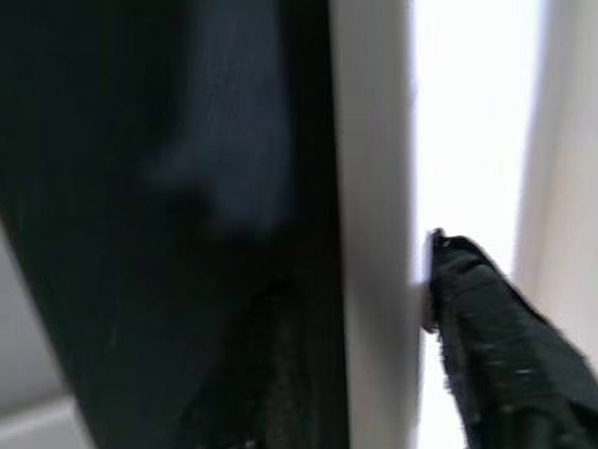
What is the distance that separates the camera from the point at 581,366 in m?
0.07

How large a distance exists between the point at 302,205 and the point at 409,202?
0.03m

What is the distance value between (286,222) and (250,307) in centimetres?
2.6

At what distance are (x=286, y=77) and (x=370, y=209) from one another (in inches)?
1.19

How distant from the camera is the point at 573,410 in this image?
5.9cm

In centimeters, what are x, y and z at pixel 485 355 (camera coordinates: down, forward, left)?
(1.8, 6.5, -2.5)

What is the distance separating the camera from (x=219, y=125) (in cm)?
10.7

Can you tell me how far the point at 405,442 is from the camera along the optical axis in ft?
0.34

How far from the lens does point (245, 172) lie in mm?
102

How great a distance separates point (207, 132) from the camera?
0.333 feet

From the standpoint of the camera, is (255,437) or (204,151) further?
(204,151)

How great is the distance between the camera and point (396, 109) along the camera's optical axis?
78 millimetres

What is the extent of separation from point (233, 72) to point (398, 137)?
45 millimetres

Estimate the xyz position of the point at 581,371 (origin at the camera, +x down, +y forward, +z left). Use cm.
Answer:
(2.0, 6.5, -3.8)

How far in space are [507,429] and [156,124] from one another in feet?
0.28

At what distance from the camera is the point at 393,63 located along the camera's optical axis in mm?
76

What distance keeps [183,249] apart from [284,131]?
0.106ft

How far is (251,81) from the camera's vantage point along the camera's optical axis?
9.6cm

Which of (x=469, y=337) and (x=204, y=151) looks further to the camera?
(x=204, y=151)

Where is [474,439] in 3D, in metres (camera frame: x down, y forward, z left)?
(0.029, 0.066, -0.024)

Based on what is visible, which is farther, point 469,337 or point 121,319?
point 121,319
